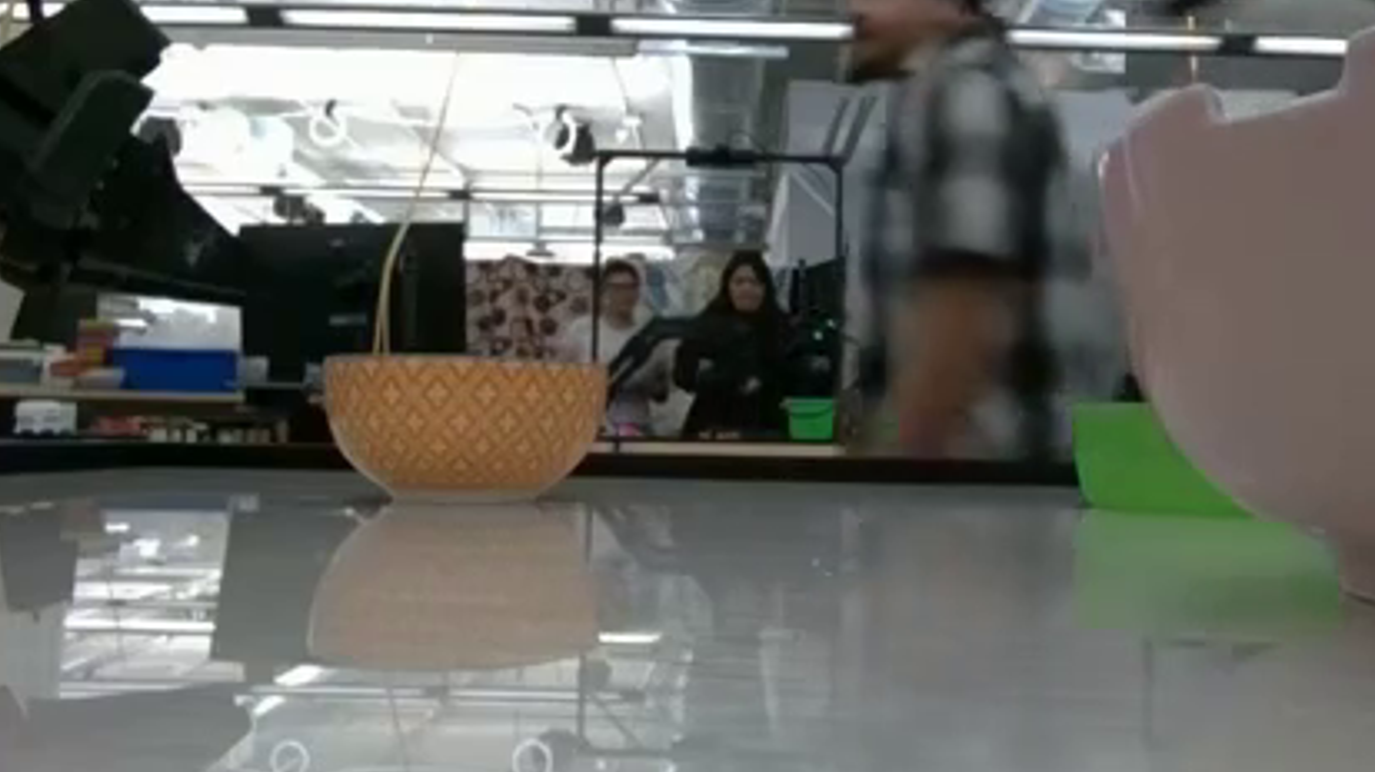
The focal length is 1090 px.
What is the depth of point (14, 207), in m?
0.374
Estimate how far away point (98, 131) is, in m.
0.374
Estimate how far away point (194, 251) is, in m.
0.448
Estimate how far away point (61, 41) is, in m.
0.430
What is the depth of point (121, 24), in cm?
44.4
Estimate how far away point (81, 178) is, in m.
0.370
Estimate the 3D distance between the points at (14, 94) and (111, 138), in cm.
8.2
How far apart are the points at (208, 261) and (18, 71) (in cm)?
9.6
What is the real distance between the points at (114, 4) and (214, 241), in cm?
10.3
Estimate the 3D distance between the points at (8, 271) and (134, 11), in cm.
13.6
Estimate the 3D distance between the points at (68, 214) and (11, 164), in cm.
2.2
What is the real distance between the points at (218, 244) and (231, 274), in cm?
1.4
